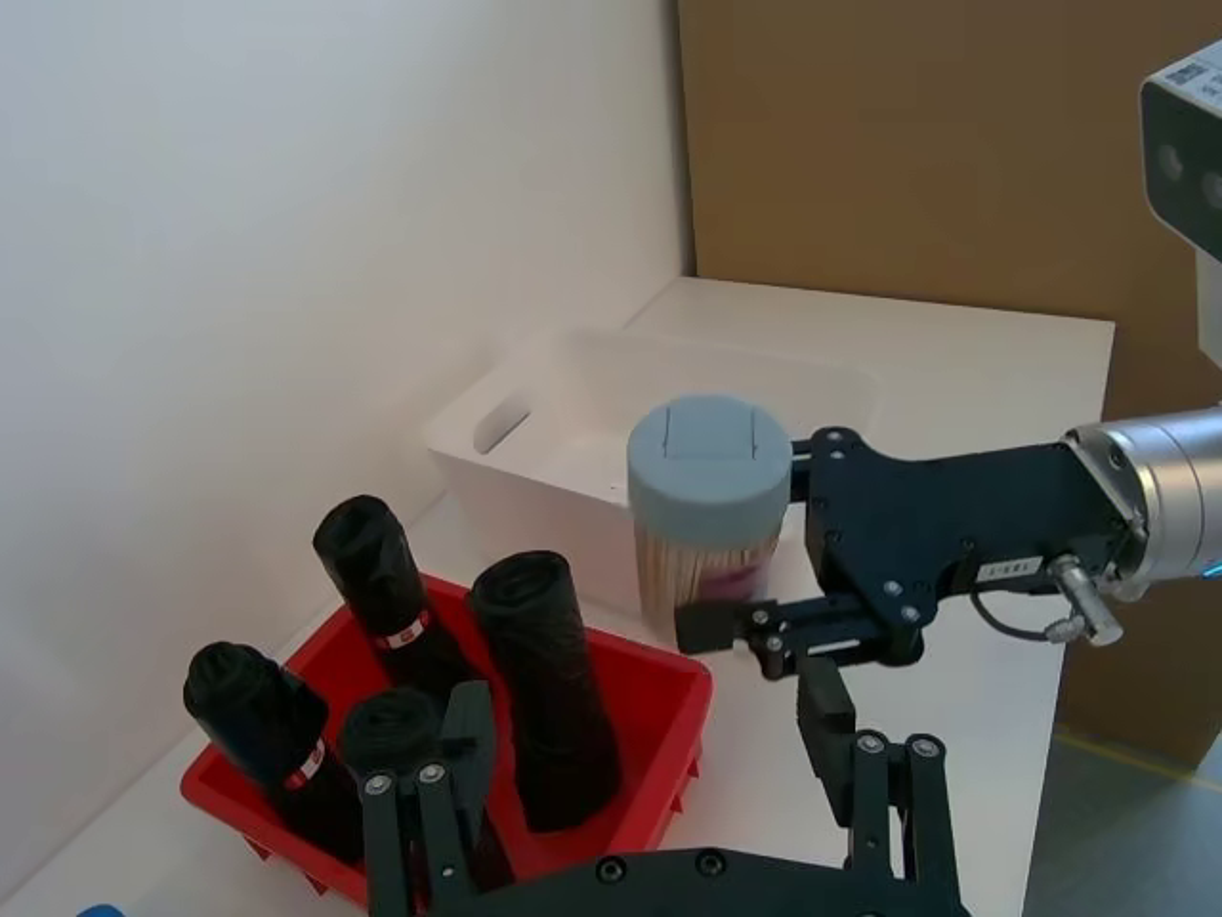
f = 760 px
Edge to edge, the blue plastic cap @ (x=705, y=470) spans 4.9 centimetres.
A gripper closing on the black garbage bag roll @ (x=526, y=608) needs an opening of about 4.2 centimetres.
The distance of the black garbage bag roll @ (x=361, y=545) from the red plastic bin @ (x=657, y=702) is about 18.6 centimetres.
